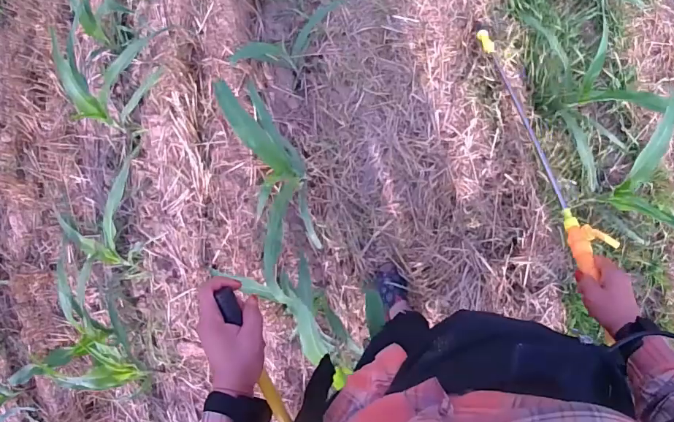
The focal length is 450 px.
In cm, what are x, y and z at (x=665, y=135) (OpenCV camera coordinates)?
(63.9, -15.3, 70.5)

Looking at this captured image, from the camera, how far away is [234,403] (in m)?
0.413

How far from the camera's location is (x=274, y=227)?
0.922 m

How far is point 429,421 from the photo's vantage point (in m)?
0.239

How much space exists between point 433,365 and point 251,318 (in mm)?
189

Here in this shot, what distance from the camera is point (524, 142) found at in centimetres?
107.4

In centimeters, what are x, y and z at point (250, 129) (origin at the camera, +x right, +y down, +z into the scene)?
(-17.6, -15.8, 87.2)

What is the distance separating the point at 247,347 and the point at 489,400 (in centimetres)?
23.5

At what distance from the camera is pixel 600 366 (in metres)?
0.315

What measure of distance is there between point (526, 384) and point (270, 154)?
0.715 metres

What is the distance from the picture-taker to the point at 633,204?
0.839m

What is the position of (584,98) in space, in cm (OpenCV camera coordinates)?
(57.4, -27.2, 92.2)

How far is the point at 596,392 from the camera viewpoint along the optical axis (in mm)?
306

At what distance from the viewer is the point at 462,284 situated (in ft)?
3.674

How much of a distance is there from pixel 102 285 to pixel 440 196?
1084 millimetres

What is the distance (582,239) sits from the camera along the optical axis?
0.537m
